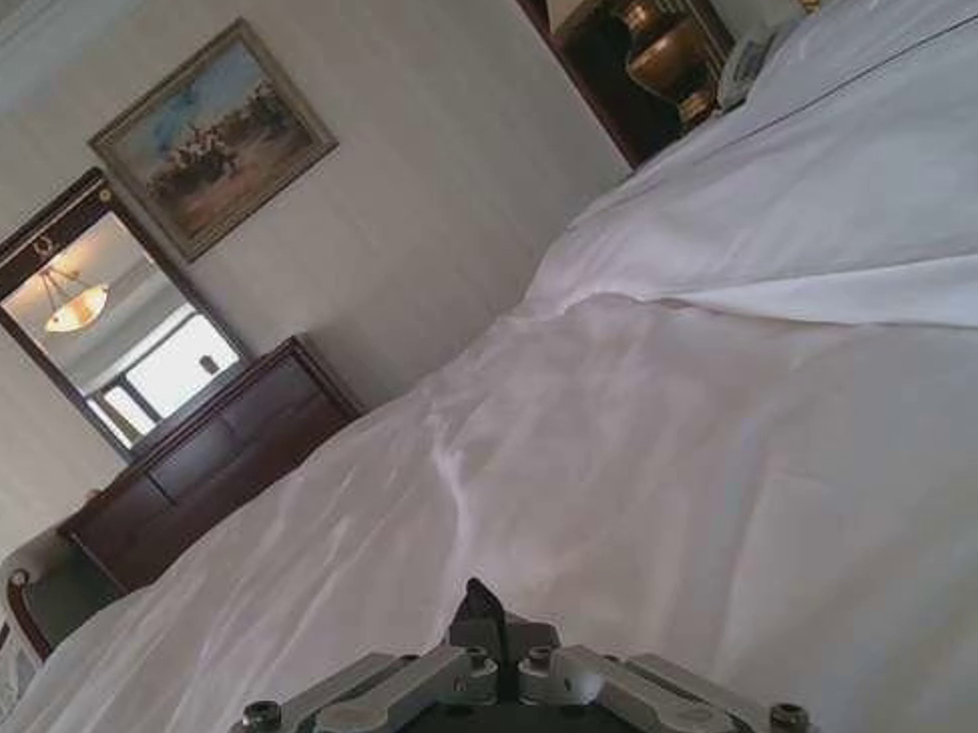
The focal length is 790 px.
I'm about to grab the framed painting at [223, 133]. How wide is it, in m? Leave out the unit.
0.766

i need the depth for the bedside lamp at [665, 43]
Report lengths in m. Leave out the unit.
2.025

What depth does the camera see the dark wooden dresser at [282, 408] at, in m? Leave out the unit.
2.886

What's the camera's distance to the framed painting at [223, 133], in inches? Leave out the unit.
122.4

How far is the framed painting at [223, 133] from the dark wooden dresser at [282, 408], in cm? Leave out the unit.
116.7

